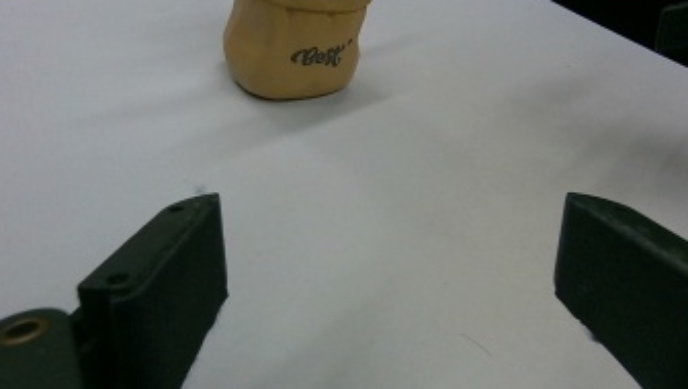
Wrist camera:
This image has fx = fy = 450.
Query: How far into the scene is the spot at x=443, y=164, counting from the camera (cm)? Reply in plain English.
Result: The camera sees the spot at x=443, y=164 at a depth of 26.1 centimeters.
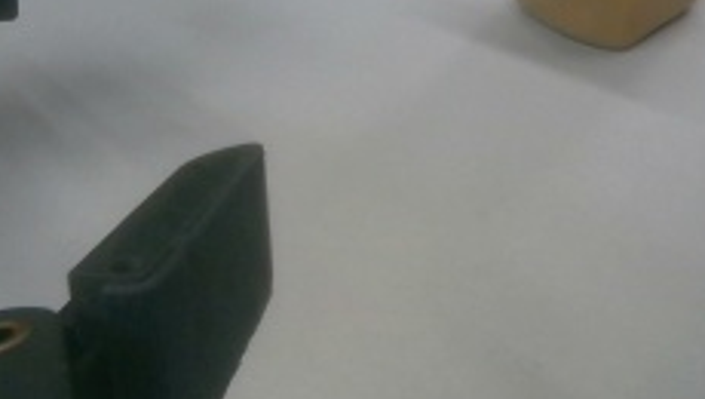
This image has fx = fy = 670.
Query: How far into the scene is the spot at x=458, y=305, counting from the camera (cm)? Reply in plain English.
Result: The camera sees the spot at x=458, y=305 at a depth of 20.2 centimeters.
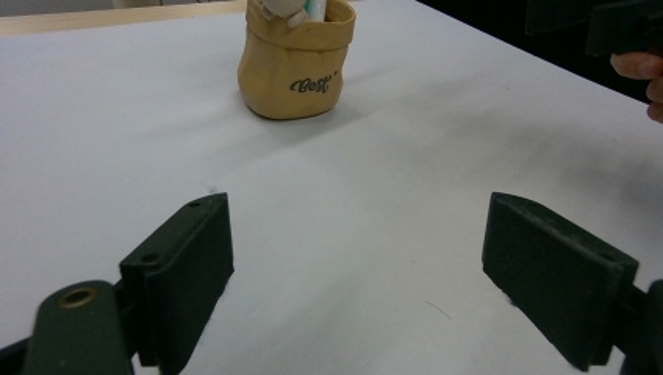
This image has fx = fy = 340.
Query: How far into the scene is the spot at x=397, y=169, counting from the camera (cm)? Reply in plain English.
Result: The camera sees the spot at x=397, y=169 at a depth of 25.3 centimeters.
